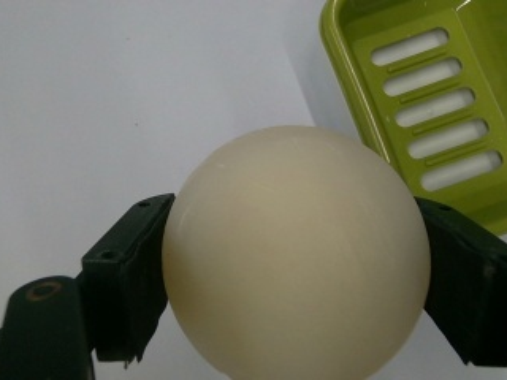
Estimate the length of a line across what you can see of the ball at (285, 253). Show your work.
Actual size ≈ 6.2 cm
Edges: (163, 253), (428, 253)
Apparent size = 428 − 163 = 265 px
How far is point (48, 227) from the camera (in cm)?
19.0
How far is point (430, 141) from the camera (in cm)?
17.6
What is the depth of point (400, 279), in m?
0.07
